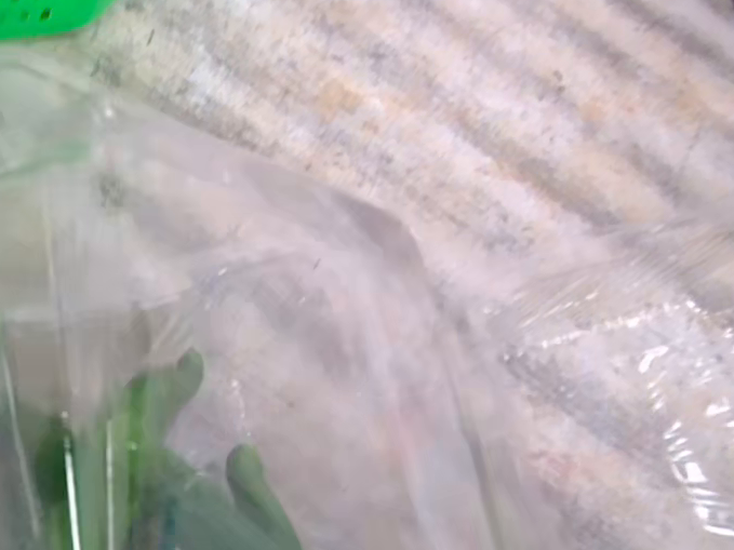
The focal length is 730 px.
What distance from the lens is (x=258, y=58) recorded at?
290 mm

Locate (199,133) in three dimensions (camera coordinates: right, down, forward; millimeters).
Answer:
(-59, -47, 262)

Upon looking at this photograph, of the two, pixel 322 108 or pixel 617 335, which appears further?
pixel 617 335

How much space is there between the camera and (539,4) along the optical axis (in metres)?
0.38

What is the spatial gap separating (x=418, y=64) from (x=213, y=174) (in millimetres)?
107

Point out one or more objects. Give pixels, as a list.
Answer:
- clear container [218, 262]

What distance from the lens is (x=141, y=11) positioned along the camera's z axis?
10.67 inches

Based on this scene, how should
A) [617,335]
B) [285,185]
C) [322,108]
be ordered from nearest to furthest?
[285,185] → [322,108] → [617,335]

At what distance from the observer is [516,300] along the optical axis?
0.30 meters

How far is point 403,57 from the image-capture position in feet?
1.07

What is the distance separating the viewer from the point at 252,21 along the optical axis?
29.5 centimetres

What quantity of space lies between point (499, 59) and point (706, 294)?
118 mm

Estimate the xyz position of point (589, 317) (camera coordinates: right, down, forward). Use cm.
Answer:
(7.5, 1.7, 31.8)

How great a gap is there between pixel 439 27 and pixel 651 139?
10.0 centimetres

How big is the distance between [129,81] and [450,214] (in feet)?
0.42

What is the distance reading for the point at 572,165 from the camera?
0.35 metres

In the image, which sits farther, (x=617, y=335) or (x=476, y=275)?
(x=617, y=335)

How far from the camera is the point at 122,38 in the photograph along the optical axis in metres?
0.26
